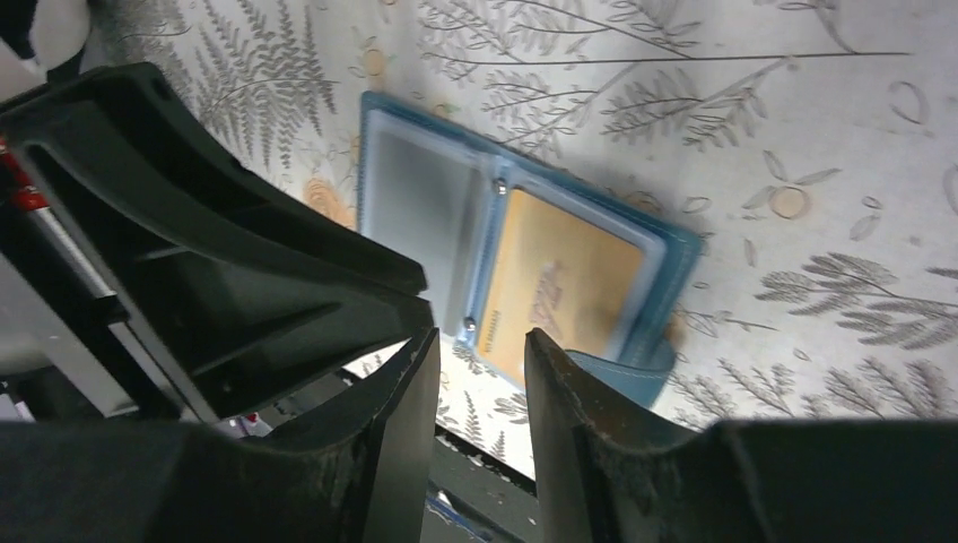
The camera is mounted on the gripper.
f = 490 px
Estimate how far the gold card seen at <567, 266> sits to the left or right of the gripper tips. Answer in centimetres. Probably 3.1 centimetres to the right.
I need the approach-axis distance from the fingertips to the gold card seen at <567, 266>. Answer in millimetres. Still 36 millimetres.
